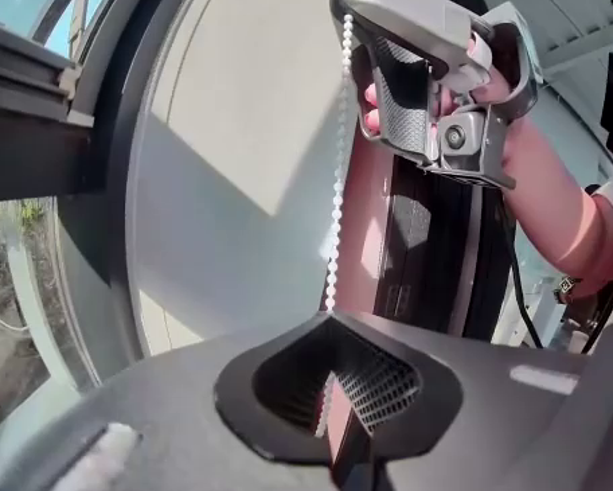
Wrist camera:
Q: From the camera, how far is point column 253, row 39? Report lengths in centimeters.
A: 15.3 centimeters
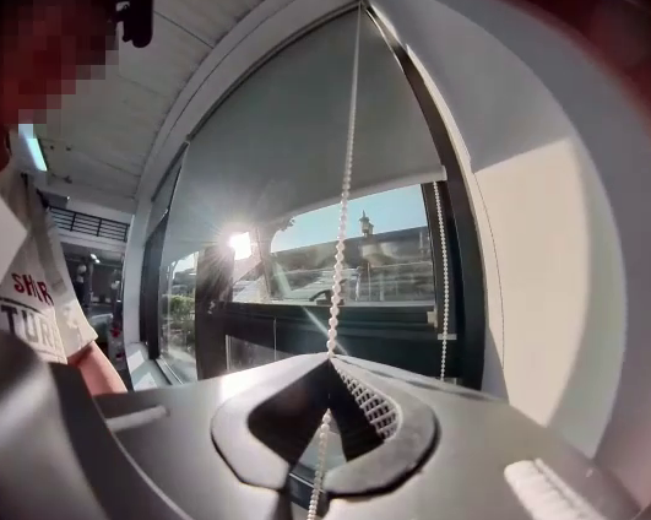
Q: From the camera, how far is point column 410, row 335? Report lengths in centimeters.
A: 30.4 centimeters
